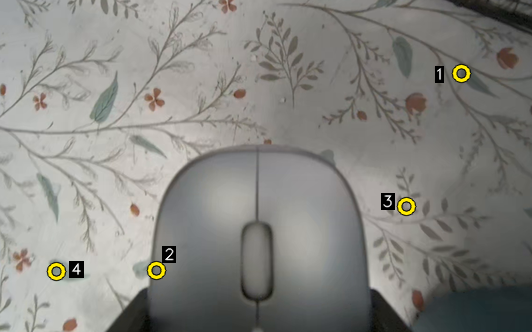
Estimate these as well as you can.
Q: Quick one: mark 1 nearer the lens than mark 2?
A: no
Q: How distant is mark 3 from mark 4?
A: about 22.5cm
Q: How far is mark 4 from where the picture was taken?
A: about 21.6cm
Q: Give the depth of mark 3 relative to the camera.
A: about 18.0cm
